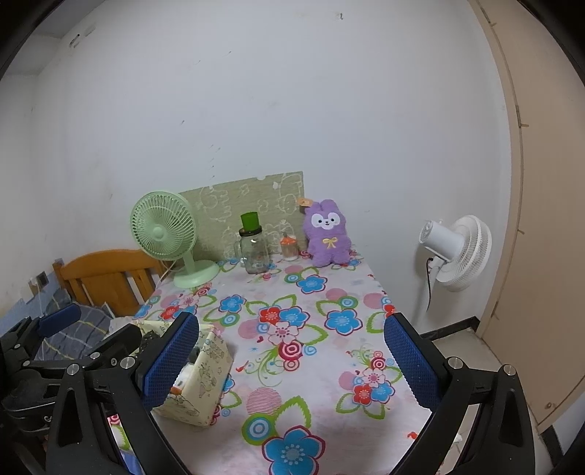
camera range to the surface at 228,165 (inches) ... 27.9
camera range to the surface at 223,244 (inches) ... 32.3
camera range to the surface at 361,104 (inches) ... 24.7
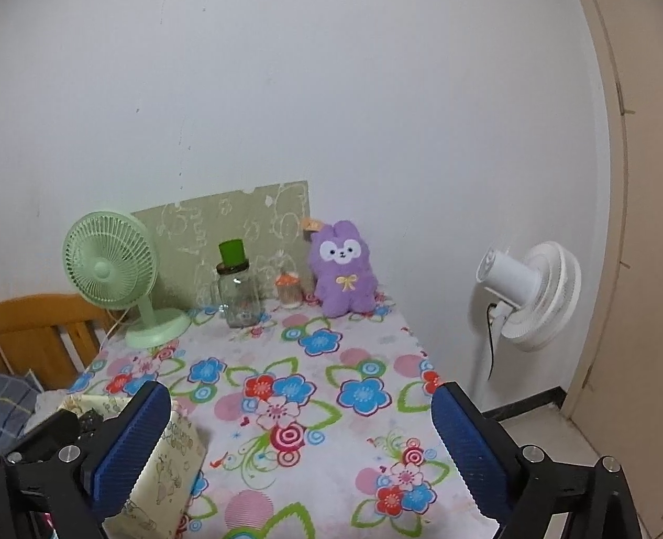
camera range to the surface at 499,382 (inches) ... 41.0
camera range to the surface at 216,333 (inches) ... 26.4
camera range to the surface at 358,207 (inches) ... 30.5
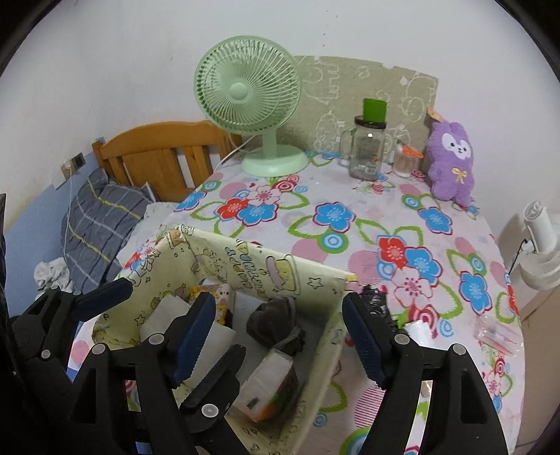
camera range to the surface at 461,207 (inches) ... 14.9
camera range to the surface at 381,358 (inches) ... 2.6
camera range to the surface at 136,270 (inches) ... 7.1
